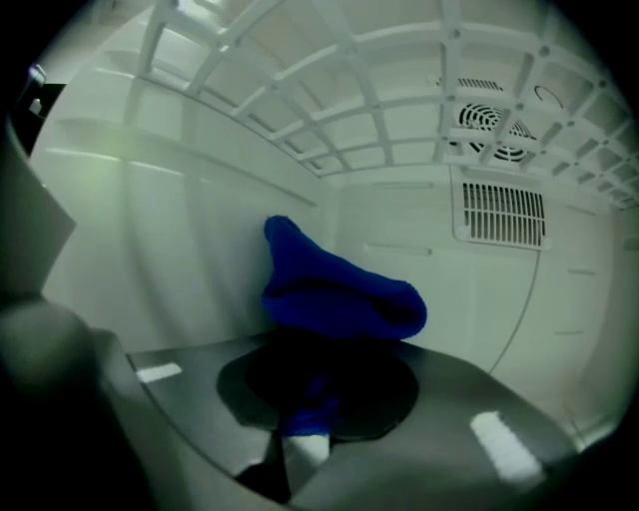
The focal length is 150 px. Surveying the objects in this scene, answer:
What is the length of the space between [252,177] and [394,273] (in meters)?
0.134

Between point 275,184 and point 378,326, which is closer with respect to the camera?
point 378,326

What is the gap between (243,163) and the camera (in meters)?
0.075

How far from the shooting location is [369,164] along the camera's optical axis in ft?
0.369

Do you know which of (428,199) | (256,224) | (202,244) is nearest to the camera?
(202,244)

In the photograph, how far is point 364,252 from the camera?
0.141 metres

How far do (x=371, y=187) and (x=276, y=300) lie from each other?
131 mm

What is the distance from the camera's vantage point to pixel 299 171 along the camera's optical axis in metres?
0.116

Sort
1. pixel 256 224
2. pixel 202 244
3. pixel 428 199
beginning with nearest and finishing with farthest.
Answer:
pixel 202 244
pixel 256 224
pixel 428 199

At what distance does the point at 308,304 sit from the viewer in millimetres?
80

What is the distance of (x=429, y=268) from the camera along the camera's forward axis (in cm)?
11.2

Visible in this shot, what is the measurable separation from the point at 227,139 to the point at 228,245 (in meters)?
0.059

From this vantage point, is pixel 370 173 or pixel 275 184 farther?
pixel 370 173

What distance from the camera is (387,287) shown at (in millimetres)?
80

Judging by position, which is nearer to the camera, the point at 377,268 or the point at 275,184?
the point at 275,184

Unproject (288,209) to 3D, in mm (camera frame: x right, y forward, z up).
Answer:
(-27, 112, 33)

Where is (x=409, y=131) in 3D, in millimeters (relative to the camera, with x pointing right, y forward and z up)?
(52, 68, 72)

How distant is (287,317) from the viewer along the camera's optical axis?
82 mm

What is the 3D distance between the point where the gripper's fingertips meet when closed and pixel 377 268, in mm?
74

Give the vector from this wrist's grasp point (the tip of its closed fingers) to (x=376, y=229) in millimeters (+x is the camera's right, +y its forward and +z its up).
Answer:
(58, 29, 75)

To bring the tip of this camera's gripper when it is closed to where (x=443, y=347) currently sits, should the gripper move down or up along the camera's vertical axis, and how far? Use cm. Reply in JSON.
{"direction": "down", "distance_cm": 3.3}

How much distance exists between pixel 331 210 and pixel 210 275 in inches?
4.96

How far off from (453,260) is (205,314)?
0.177 m

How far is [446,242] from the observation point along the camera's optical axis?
4.16 inches

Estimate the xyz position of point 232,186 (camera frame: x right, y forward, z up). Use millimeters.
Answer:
(-50, 72, 36)

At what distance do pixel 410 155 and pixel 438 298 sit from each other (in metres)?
0.129

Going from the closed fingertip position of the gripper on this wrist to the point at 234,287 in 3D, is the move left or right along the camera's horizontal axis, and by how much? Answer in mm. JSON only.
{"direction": "left", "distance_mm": 44}
